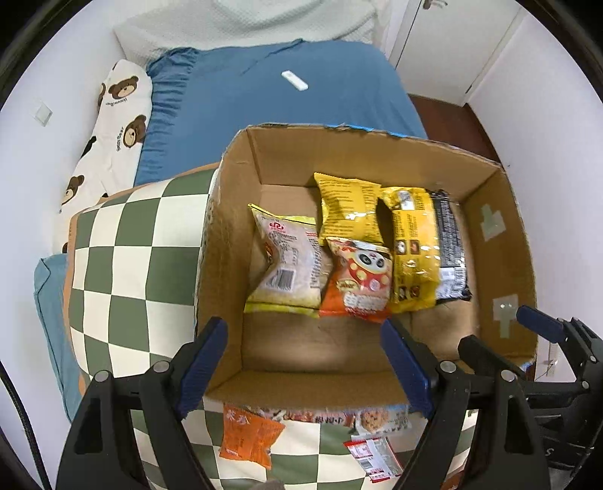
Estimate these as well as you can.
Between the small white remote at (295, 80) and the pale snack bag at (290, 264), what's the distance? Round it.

98cm.

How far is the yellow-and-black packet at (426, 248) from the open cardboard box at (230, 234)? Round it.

21cm.

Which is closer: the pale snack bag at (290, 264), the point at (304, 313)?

The pale snack bag at (290, 264).

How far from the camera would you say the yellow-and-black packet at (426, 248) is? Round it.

24cm.

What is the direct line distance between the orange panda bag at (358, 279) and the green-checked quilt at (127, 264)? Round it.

31cm.

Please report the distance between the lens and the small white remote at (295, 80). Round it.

80cm.

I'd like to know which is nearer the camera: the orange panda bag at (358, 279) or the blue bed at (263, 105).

The orange panda bag.

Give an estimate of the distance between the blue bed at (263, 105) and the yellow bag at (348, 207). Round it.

77cm.

